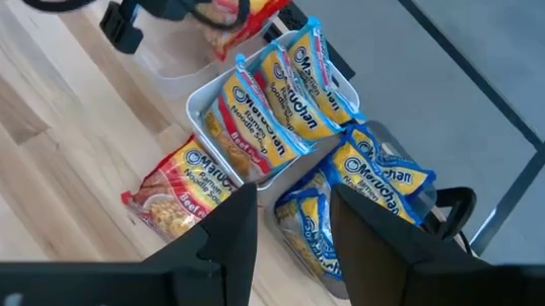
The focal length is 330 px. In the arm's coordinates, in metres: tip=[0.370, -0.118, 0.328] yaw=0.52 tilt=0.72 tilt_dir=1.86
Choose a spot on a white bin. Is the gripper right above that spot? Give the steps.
White bin: pixel (201, 99)
Spot straight below the gripper: (222, 239)
Error right in the picture ≈ -0.039 m
Error up in the picture ≈ 0.158 m
Picture right, in the arm's axes = (cos(yaw), sin(yaw)) = (cos(0.52), sin(0.52)) = (0.868, 0.497)
Picture up, in the arm's axes = (-sin(yaw), cos(yaw)) = (-0.497, 0.868)
Move = error right * picture right + error up * picture up = -0.039 * (0.868, 0.497) + 0.158 * (-0.497, 0.868) = (-0.112, 0.118) m
Goal = tip + move = (0.370, -0.118) + (-0.112, 0.118) = (0.258, 0.000) m
Distance to move = sqrt((-0.112)^2 + 0.118^2) = 0.163 m
Lined up (within 0.02 m)? 0.163 >= 0.02, so no
